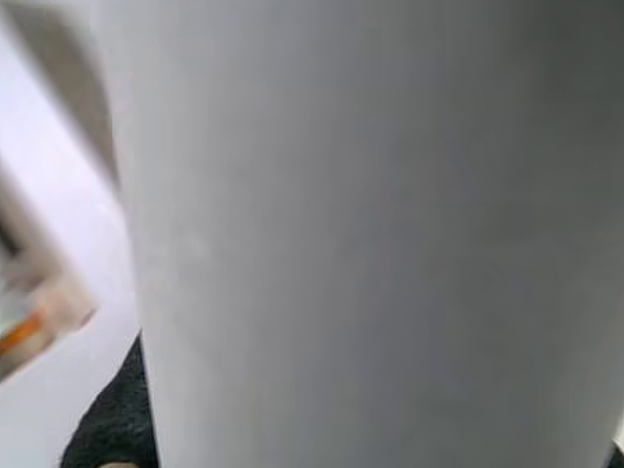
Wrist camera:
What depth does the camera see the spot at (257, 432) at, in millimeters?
around 75 millimeters
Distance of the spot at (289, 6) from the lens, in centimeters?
around 5.8 centimeters
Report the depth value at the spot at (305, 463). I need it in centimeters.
around 7.6 centimeters
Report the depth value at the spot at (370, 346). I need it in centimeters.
around 5.5 centimeters
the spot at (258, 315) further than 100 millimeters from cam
no
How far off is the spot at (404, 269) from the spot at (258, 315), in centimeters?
around 2.2 centimeters
